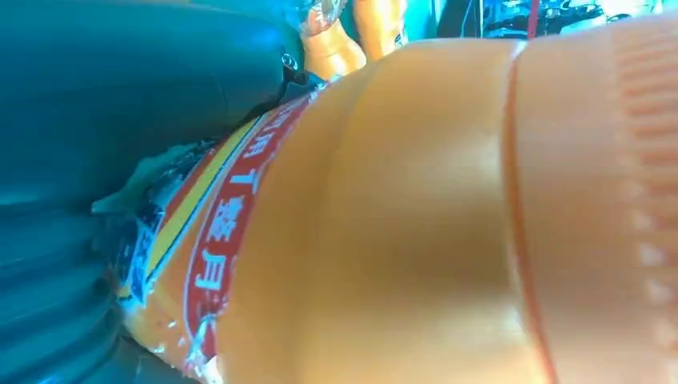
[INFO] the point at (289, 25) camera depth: 369 millimeters.
